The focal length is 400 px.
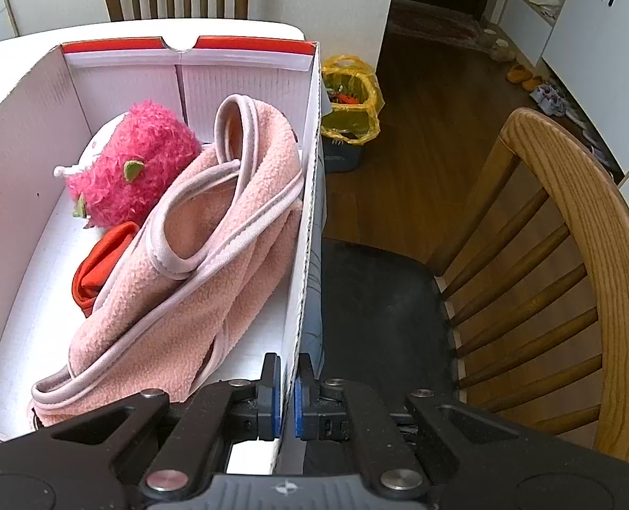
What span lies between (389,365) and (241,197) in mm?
505

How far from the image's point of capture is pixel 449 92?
1.78m

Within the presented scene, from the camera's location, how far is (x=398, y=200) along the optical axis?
4.339 feet

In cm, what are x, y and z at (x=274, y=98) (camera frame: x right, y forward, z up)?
(-2.9, 28.7, 12.0)

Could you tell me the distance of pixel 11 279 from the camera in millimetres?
225

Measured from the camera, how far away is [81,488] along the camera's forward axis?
0.147 ft

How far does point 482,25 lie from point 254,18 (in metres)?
2.02

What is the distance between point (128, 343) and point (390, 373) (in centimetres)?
52.1

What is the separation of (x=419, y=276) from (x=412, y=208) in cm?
64.1

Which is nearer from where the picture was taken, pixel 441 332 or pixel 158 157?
pixel 158 157

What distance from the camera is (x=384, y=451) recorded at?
0.06 meters

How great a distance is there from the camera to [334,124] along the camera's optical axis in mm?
1271

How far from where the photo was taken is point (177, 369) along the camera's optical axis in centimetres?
18.4

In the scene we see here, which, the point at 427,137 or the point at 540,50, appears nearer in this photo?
the point at 427,137

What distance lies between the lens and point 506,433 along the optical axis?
67 mm

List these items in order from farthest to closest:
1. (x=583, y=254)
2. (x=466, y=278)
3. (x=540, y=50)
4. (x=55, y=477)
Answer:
1. (x=540, y=50)
2. (x=466, y=278)
3. (x=583, y=254)
4. (x=55, y=477)

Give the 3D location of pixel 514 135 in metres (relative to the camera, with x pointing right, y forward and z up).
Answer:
(0.251, 0.437, 0.149)
